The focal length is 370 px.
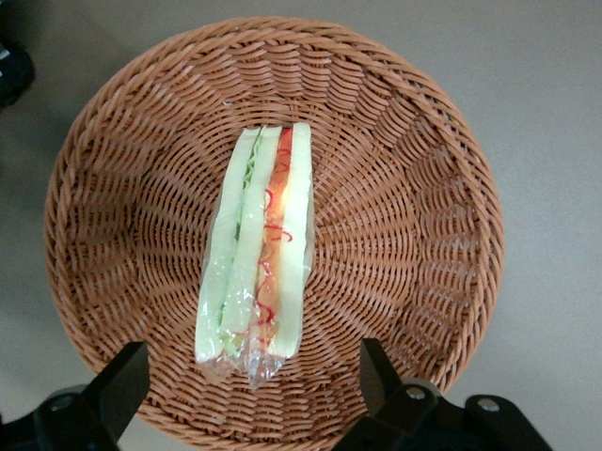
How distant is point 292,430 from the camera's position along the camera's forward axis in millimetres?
265

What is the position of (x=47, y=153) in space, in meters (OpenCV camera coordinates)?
(-0.197, -0.059, 0.278)

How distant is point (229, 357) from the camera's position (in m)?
0.16

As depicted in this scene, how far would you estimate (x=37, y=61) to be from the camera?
0.27 m

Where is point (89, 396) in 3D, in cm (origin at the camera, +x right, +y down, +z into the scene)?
(-6.5, 5.0, 11.0)

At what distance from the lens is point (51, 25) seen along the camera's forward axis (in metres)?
0.26

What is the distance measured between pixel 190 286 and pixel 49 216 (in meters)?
0.10

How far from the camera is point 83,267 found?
0.816 ft

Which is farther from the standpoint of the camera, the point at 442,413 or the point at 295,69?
the point at 295,69

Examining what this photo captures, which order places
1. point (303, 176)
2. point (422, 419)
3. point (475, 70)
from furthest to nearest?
point (475, 70) → point (303, 176) → point (422, 419)

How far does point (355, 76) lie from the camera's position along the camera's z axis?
0.22 meters

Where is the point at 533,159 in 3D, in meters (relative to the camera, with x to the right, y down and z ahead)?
(0.171, -0.053, 0.269)

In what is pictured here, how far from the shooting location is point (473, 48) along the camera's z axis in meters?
0.26

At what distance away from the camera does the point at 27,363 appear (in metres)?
0.32

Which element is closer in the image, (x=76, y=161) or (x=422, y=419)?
(x=422, y=419)

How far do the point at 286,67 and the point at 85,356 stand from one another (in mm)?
238

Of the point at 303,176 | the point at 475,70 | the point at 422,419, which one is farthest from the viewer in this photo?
the point at 475,70

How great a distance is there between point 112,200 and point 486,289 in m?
0.26

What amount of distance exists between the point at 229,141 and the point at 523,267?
246 millimetres

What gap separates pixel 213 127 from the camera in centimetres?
25.9

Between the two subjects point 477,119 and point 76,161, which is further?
point 477,119

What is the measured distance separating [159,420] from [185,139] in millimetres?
200

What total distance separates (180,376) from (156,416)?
32 millimetres
